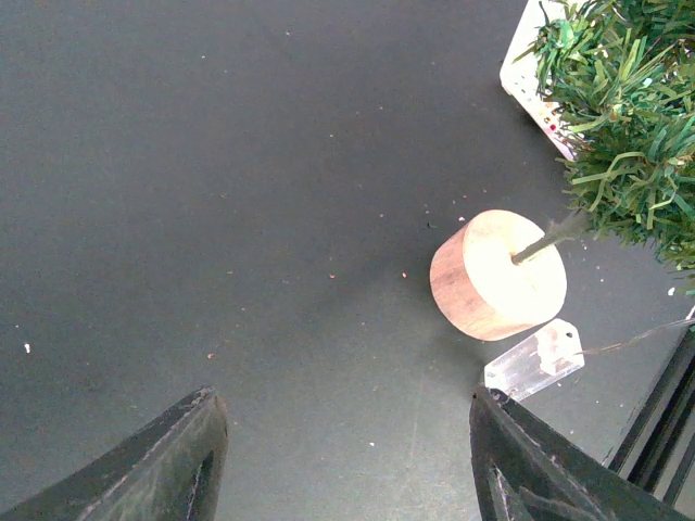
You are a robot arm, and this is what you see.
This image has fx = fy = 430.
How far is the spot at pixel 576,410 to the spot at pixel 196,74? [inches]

Looks like 16.6 inches.

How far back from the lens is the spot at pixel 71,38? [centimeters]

The spot at pixel 71,38 sits about 33.0 centimeters away.

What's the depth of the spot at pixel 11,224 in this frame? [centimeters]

Around 26.4 centimeters.

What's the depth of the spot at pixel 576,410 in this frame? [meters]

0.347 meters.

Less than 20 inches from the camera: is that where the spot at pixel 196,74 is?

yes

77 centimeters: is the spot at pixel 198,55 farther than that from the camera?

no

